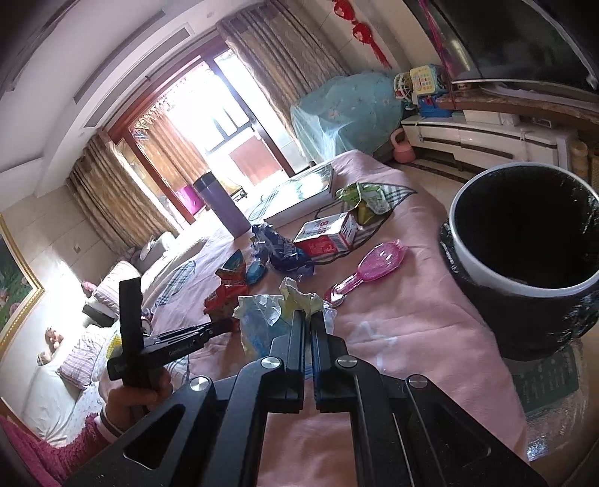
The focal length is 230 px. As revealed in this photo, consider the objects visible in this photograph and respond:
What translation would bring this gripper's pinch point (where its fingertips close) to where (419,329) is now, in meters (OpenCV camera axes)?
(0.093, 0.022, 0.035)

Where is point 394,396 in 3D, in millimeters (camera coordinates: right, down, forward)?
(31, 48, 65)

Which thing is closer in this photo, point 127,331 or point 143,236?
point 127,331

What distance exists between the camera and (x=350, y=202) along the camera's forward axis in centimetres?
35.6

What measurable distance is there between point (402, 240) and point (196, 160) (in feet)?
12.877

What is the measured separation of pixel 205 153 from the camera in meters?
3.342

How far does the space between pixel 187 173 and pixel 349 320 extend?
401.7cm

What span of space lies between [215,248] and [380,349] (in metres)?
0.595

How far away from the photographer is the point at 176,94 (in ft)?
7.441

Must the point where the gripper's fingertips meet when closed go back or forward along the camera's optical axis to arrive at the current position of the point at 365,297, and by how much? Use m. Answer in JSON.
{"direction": "forward", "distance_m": 0.098}

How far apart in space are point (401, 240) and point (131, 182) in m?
2.866

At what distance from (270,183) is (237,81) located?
159.9 cm

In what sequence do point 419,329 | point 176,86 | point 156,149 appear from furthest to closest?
point 156,149 → point 176,86 → point 419,329

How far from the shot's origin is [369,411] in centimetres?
5.4

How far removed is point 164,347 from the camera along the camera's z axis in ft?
0.633

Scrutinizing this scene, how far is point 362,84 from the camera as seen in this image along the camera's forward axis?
1.377m

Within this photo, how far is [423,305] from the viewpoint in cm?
17.7

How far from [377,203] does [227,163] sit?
3.778 meters

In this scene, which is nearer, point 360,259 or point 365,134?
point 360,259

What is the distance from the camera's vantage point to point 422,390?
60mm

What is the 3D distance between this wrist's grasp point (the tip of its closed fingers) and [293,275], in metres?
0.173

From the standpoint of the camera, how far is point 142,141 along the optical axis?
2.601 meters

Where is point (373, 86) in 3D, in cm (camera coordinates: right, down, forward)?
(51.2, -127.2, 131.5)

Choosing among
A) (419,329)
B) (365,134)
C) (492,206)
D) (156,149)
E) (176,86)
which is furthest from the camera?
(156,149)

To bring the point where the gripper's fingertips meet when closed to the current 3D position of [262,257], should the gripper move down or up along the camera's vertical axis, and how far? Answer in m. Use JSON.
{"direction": "up", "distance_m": 0.036}

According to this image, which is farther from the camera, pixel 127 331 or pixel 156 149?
pixel 156 149

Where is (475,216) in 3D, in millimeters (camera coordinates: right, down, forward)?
(204, -49, 217)
